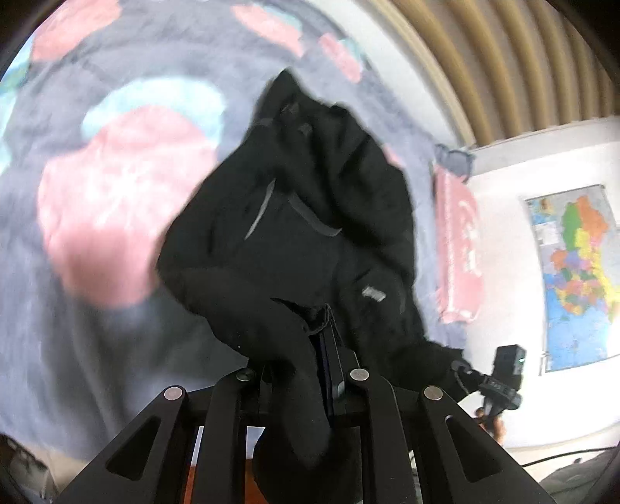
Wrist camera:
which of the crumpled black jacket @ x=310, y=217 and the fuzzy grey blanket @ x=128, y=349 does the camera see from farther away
crumpled black jacket

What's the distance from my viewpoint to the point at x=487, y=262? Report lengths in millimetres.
967

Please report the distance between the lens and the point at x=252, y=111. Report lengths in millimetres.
296

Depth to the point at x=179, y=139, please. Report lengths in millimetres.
213

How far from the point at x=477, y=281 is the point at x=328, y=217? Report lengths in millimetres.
886

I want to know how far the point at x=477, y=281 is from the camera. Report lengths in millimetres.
839

